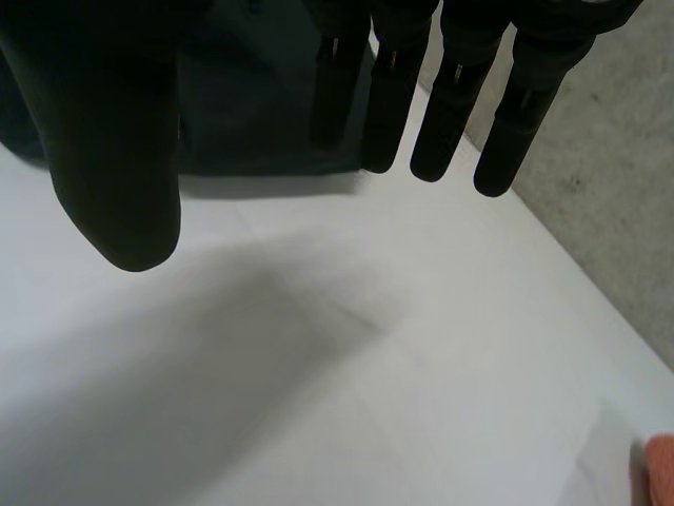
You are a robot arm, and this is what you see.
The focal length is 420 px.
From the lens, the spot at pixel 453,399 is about 10.8 in away.
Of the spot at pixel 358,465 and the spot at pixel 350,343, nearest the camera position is the spot at pixel 358,465.
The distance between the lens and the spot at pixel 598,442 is 13.7 in.
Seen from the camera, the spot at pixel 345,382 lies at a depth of 9.0 in.
